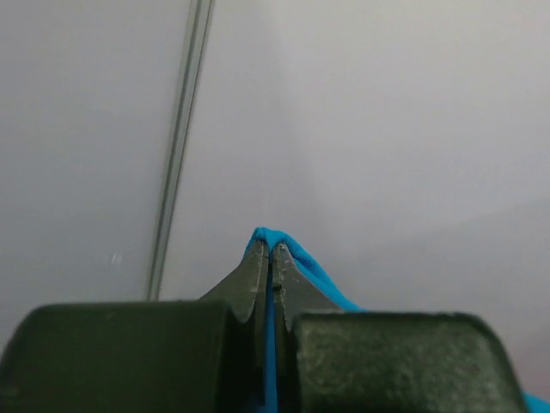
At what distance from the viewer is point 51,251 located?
0.437 m

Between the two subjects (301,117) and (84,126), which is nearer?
(84,126)

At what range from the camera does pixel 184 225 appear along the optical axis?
0.770 meters

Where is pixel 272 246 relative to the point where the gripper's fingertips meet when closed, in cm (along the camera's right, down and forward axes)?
(0.0, -0.4, -1.0)

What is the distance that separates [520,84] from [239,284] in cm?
71.7

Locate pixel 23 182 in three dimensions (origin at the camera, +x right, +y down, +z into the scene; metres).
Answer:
(-0.276, -0.029, 0.362)

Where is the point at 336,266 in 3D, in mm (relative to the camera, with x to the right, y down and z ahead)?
(135, 127, 754)

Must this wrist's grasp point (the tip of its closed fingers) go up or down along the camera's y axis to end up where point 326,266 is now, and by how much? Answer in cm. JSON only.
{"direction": "down", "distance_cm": 10.8}

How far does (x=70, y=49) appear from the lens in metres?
0.377

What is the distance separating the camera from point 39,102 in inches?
14.16

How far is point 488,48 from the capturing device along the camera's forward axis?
1.919ft

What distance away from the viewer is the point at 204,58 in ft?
2.117

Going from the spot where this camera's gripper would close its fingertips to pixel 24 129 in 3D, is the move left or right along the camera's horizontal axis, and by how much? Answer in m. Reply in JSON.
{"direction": "left", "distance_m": 0.265}

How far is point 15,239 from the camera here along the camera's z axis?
36.9 cm

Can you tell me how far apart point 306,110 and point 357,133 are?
11.0 centimetres

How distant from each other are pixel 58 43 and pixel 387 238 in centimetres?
64.1

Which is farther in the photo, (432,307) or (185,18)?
(432,307)

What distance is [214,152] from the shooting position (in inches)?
27.61

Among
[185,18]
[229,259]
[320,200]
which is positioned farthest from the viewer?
[229,259]

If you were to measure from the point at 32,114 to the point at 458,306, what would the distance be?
0.847 metres

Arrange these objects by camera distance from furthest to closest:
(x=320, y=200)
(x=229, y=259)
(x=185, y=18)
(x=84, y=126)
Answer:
(x=229, y=259) → (x=320, y=200) → (x=185, y=18) → (x=84, y=126)

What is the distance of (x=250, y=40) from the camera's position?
625 mm

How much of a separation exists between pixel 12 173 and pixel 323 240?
553mm

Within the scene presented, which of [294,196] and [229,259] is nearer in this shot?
[294,196]

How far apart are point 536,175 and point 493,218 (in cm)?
10.8

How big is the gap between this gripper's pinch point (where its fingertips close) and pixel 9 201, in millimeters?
346

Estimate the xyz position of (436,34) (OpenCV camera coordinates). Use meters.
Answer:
(0.285, -0.309, 0.587)
